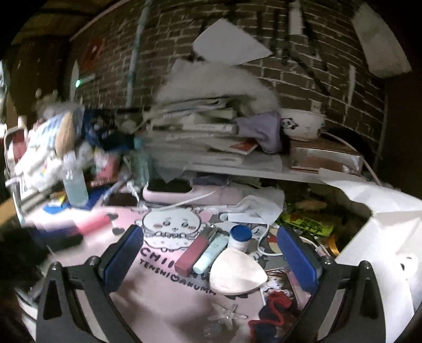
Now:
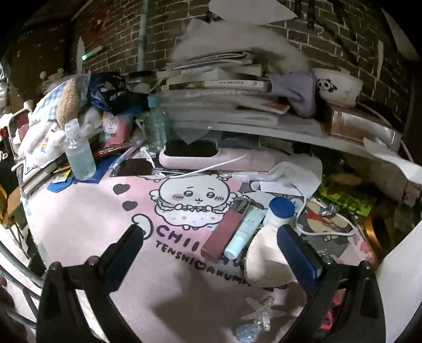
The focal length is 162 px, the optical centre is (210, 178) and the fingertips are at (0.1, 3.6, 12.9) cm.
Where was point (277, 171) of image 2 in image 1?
[243, 204]
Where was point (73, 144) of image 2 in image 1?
[70, 173]
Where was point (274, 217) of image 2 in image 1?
[235, 241]
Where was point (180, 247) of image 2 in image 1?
[159, 264]
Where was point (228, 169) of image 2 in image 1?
[201, 203]
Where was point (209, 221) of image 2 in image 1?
[183, 245]
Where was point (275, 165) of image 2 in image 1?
[242, 198]
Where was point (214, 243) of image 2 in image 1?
[184, 261]
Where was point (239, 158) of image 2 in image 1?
[210, 194]
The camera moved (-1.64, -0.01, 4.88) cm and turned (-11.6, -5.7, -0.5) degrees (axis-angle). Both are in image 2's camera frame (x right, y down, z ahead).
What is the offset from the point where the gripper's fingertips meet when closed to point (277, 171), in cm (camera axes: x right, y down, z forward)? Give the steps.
Match in image 1: (243, 204)
Lens distortion: too large to triangulate
Depth: about 25.5 cm
Right of the camera: about 11.1 cm
Down from the camera: about -1.2 cm
From the fingertips = (right, down, depth) - fingertips = (11.1, -1.2, 25.5) - (0.1, 3.6, 12.9) = (11.0, -4.8, 12.6) cm
Would closing now pinch that exact spot? no
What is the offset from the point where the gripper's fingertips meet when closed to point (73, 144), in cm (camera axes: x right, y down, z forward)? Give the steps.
Match in image 1: (70, 173)
Lens distortion: too large to triangulate
Depth: about 19.0 cm
Right of the camera: about -22.6 cm
Down from the camera: about -5.7 cm
From the fingertips = (right, down, depth) - fingertips = (-22.6, -5.7, 19.0) - (0.1, 3.6, 12.9) = (-22.7, -9.3, 6.1) cm
Would closing now pinch that exact spot? no
